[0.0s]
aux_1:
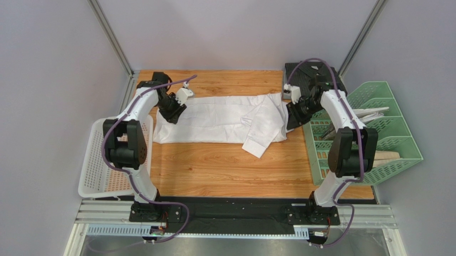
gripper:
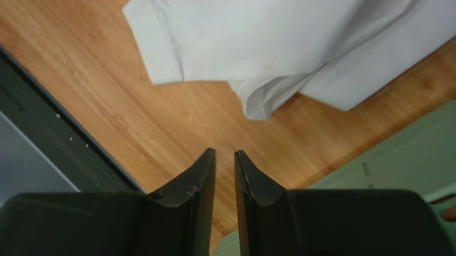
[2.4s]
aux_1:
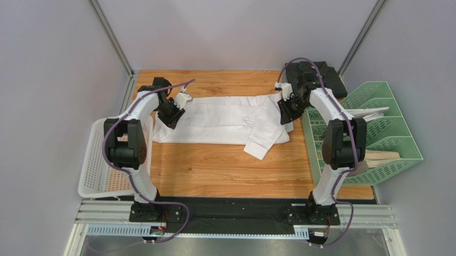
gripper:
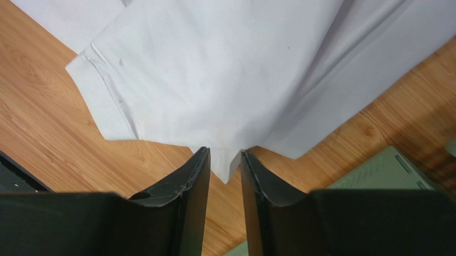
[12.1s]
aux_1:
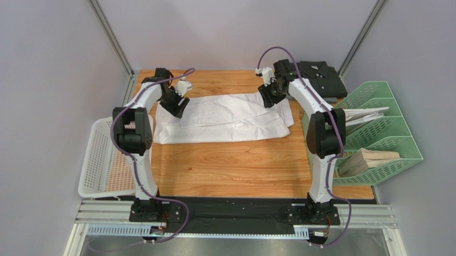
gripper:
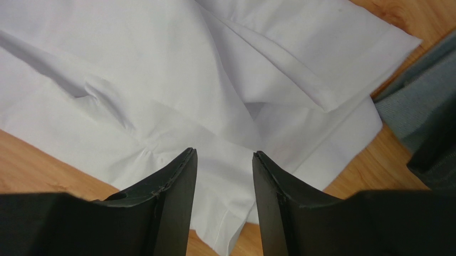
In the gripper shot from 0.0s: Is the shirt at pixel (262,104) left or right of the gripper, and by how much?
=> 3.2 cm to the right.
